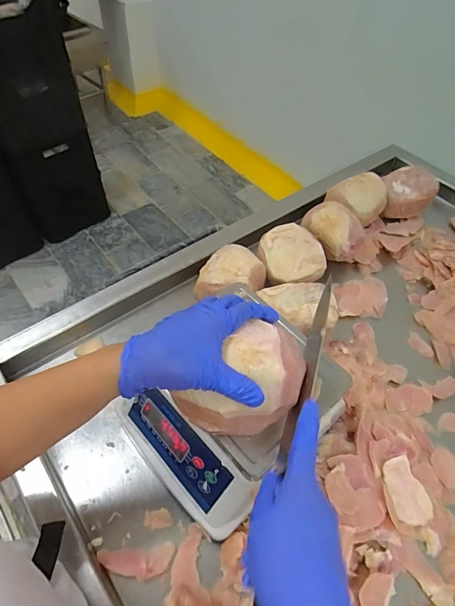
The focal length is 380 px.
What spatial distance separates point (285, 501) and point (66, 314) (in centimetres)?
47.6

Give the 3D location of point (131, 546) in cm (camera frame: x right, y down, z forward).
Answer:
(-11.8, 29.9, 46.9)

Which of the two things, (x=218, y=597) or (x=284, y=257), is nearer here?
(x=218, y=597)

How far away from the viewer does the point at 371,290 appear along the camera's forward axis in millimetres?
739

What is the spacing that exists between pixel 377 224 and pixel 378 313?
0.783 ft

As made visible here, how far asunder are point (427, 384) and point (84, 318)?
0.569 m

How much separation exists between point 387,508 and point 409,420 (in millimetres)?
142

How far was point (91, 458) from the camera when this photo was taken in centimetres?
53.4

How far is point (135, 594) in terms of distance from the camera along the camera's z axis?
17.31 inches

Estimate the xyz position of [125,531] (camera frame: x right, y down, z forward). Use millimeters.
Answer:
(-129, 287, 481)

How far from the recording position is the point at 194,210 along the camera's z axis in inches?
81.18

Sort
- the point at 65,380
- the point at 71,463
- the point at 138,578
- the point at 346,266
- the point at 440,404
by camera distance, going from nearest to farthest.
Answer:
1. the point at 65,380
2. the point at 138,578
3. the point at 71,463
4. the point at 440,404
5. the point at 346,266

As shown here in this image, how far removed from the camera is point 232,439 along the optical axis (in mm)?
415

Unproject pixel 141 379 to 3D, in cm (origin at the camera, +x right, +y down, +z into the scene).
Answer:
(-7.3, 6.5, 32.5)

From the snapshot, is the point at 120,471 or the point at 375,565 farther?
the point at 120,471

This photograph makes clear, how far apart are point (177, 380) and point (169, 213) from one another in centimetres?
182.1

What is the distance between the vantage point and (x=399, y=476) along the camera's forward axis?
1.686ft

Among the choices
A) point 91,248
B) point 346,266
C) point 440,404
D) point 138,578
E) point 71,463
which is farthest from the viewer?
point 91,248

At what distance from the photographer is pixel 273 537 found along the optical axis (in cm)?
25.9

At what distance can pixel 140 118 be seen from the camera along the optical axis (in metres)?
2.619

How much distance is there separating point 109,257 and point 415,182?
4.719ft

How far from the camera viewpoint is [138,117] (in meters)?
2.617
